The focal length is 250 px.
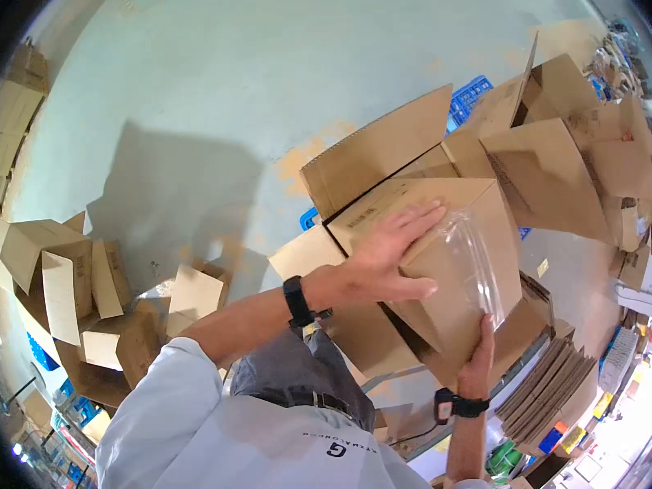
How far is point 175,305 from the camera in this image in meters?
1.04

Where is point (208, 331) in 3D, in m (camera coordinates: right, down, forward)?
(-0.140, 0.101, 0.259)

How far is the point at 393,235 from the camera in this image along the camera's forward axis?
0.944ft

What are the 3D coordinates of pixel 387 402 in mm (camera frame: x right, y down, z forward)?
(442, 1173, 1548)

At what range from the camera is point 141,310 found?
1.12 meters

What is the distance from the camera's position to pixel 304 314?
0.991ft

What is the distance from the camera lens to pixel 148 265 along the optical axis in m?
1.14

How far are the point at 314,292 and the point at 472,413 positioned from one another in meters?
0.36

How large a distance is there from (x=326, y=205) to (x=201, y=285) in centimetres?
82.0

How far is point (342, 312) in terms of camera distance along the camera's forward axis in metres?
0.66

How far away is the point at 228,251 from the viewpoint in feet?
4.20

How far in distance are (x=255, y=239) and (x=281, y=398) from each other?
3.362ft

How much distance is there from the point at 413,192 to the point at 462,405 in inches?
15.53

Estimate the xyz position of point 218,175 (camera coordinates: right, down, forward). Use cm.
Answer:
(-52.0, -32.9, 109.3)

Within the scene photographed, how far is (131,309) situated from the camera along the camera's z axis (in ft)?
3.61

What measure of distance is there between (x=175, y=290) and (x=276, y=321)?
39.90 inches

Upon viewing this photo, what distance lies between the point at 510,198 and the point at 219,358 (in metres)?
1.02

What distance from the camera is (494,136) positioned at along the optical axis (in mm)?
621
